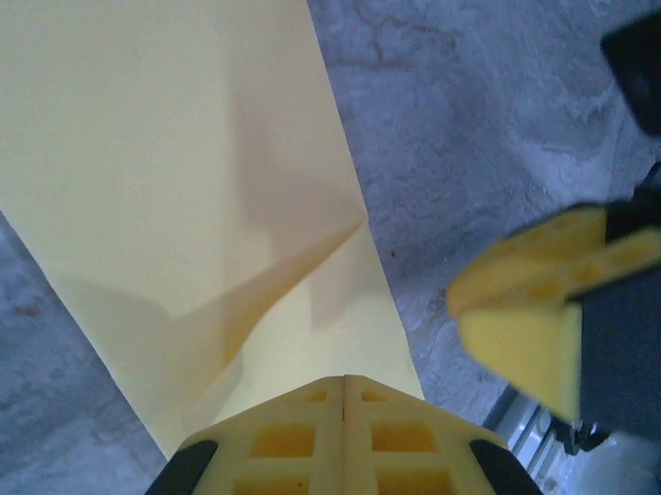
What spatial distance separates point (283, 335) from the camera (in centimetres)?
13.0

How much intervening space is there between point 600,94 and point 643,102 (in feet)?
0.76

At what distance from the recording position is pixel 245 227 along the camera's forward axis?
0.391 feet

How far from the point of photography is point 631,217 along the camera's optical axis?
140mm

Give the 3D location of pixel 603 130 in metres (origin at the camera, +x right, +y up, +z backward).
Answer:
(0.220, 0.097, -0.329)

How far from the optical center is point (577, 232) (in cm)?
14.4

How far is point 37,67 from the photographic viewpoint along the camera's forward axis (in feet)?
0.28

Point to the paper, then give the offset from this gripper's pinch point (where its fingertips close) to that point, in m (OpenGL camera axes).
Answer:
[186,155], offset (-0.041, 0.060, -0.014)

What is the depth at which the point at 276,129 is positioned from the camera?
0.407 ft

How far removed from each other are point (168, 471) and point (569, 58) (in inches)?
12.87

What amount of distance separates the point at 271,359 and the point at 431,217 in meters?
0.10

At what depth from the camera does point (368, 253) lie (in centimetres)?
15.4

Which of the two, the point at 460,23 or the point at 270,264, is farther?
the point at 460,23

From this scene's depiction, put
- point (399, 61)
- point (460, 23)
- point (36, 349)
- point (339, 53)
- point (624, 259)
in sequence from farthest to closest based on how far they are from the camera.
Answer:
point (460, 23), point (399, 61), point (339, 53), point (624, 259), point (36, 349)

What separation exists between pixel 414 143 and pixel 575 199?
0.19 m

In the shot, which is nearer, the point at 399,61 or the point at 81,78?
the point at 81,78

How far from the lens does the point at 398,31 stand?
0.16 m

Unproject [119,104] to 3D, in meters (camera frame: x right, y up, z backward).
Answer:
(-0.051, 0.034, -0.095)
